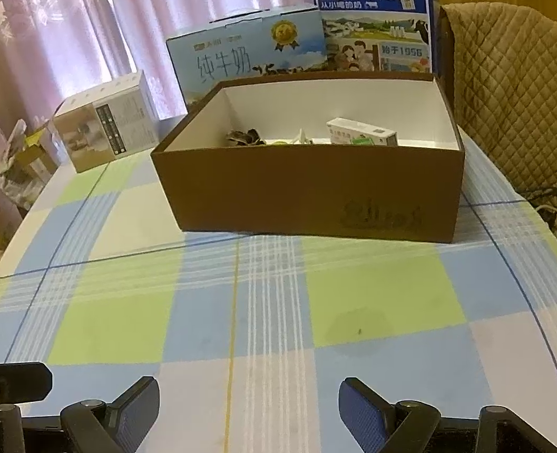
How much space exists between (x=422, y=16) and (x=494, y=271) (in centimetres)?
47.4

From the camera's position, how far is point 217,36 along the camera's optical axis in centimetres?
63.4

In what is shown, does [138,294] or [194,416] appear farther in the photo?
[138,294]

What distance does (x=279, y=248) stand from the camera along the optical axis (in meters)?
0.458

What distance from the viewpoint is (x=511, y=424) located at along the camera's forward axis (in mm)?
70

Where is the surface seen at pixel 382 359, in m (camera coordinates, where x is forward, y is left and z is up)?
(0.320, -0.092, -0.113)

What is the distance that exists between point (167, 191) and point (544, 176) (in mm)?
933

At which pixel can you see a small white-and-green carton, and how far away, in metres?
(361, 131), 0.546 metres

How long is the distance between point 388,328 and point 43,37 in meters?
1.797

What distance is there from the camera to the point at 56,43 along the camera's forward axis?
140.8 centimetres

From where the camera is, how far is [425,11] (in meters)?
0.586

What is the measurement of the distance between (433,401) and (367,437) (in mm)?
225

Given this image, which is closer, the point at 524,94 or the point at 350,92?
the point at 350,92

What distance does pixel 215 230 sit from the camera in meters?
0.497

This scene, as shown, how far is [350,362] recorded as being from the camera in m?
0.323

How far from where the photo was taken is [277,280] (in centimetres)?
41.7

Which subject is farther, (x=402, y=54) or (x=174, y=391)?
(x=402, y=54)

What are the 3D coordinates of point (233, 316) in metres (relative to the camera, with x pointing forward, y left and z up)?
(0.386, 0.045, -0.089)
